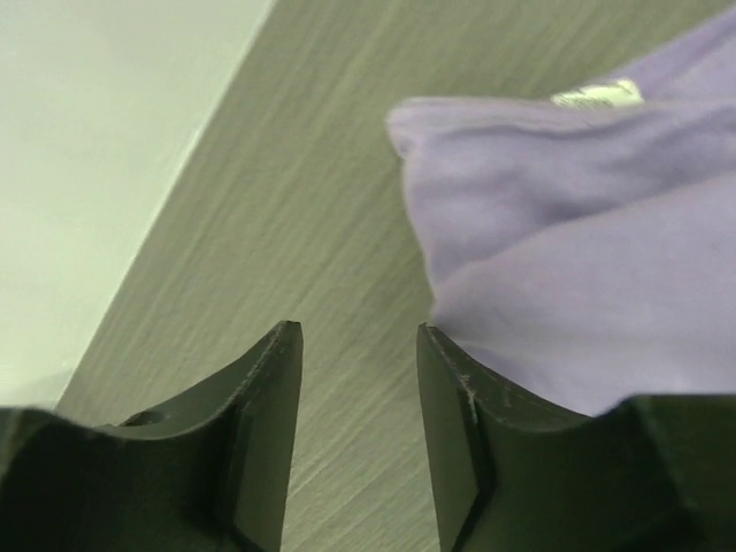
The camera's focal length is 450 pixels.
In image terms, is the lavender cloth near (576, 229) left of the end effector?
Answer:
no
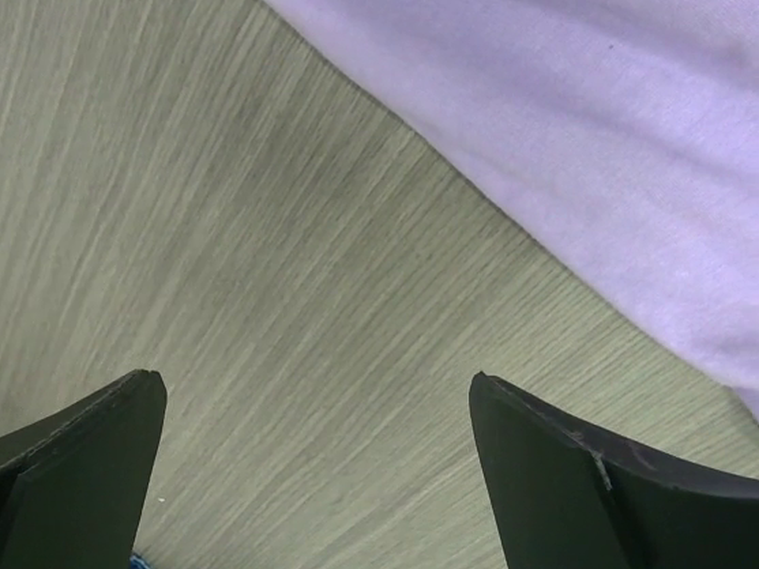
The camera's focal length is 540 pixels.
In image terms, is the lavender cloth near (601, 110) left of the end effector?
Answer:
no
